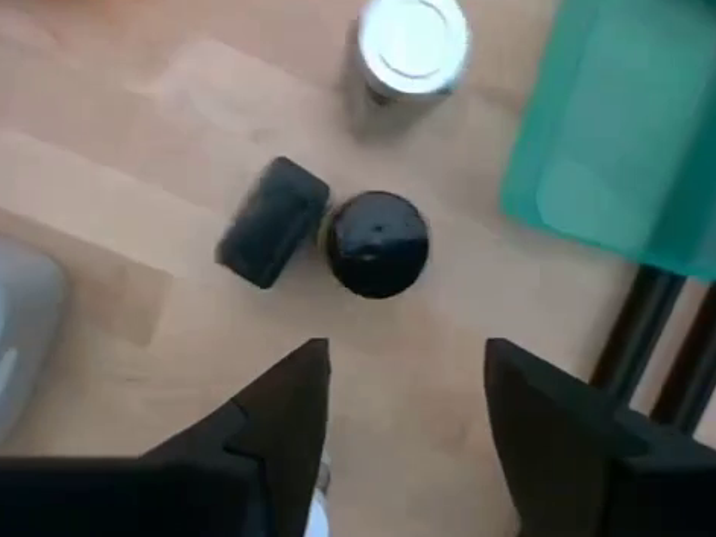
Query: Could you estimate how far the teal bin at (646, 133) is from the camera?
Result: roughly 12.7 in
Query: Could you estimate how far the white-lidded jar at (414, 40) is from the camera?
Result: roughly 7.7 in
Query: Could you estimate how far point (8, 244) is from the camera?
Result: roughly 10.8 in
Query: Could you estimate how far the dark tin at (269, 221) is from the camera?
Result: roughly 8.8 in
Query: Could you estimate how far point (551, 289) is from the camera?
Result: roughly 12.9 in
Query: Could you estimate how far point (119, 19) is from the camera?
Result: roughly 11.1 in
